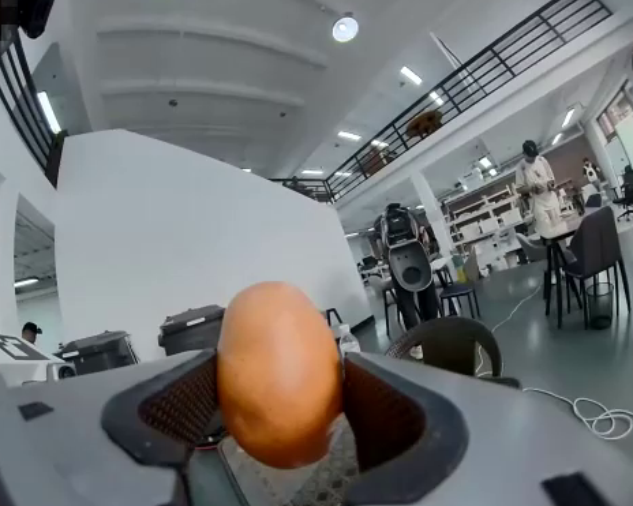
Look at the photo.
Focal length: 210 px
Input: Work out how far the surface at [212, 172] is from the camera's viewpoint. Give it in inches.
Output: About 85.8 inches from the camera.
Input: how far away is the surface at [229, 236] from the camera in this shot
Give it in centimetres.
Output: Around 214.2 centimetres.
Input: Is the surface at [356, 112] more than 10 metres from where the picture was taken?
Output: no
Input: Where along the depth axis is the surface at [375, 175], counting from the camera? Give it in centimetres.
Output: Looks like 432.5 centimetres.
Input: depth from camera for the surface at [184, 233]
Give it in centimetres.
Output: Its depth is about 183.5 centimetres.
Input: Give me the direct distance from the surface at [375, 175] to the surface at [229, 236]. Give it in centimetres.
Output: About 348.8 centimetres, straight-line.
